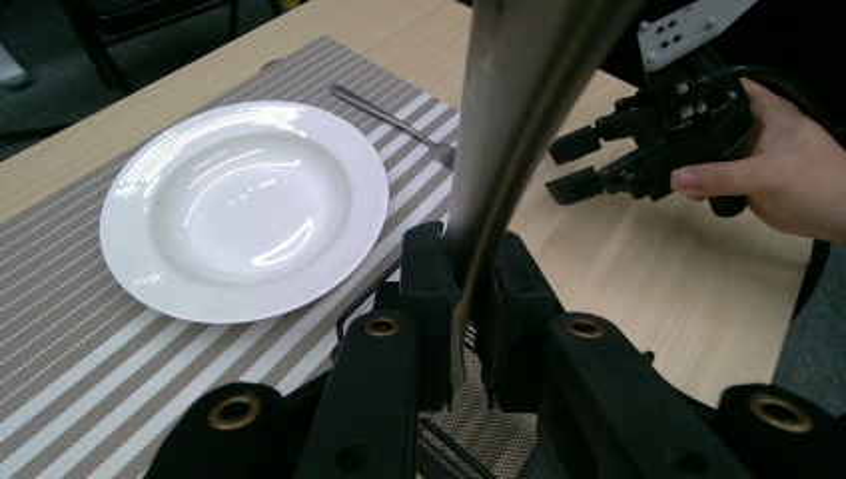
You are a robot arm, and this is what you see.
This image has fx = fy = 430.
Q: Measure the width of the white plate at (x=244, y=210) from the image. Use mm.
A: That'd be about 207 millimeters.
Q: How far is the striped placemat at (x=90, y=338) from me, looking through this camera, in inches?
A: Roughly 11.7 inches from the viewpoint.
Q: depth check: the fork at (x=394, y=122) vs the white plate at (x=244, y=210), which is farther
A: The fork is the more distant one.
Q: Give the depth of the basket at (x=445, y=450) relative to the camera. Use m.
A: 0.270 meters.
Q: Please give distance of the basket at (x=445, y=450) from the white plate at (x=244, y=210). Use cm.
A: 23.8 centimeters or so.
